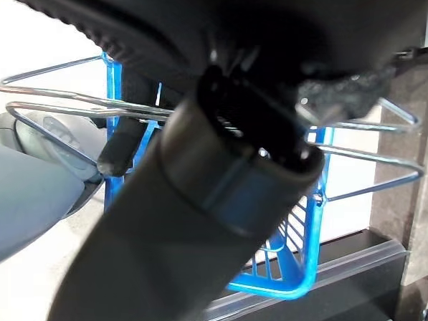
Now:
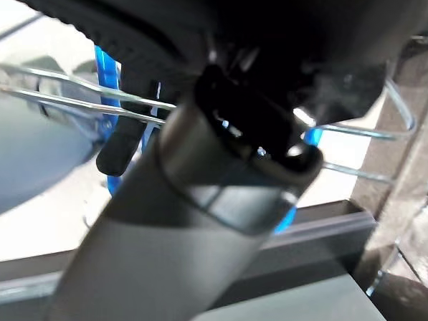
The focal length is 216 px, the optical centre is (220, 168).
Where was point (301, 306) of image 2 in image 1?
out of view
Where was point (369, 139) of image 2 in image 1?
[375, 161]
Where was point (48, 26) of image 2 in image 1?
[39, 85]
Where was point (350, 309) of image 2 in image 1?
out of view
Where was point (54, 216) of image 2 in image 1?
[41, 284]
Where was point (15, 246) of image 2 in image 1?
out of view
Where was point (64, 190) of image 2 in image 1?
[54, 253]
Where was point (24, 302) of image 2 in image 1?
out of view
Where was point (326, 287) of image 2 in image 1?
out of view
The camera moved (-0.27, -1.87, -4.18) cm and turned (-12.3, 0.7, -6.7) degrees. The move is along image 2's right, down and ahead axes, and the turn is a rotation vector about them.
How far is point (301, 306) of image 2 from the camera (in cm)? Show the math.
In image 1: out of view, so can't triangulate
Estimated depth ≈ 81.1 cm
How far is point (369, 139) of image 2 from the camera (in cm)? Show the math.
In image 1: (375, 161)
Lens distortion: small
Without the rotation = (375, 161) rotated by (12.3, -0.7, 6.7) degrees = (377, 132)
Shift in x = 377 − 369 = 8 px, too small to triangulate
Estimated depth ≈ 74.5 cm
